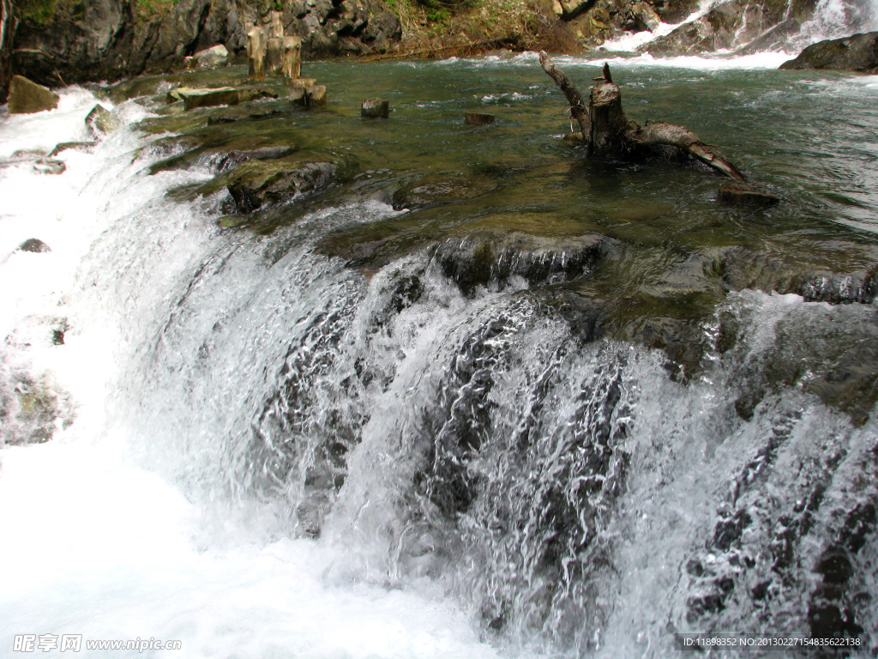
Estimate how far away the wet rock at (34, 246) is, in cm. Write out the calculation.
Edge pixels: (19, 245), (50, 248)
Physical span ≈ 33.2 cm
Apparent span = √((50 − 19)² + (248 − 245)²) = 31 px
Focal length ≈ 620 px
Depth = focal length × physical span ÷ apparent span = 620 × 33.2 ÷ 31 = 664.0 cm
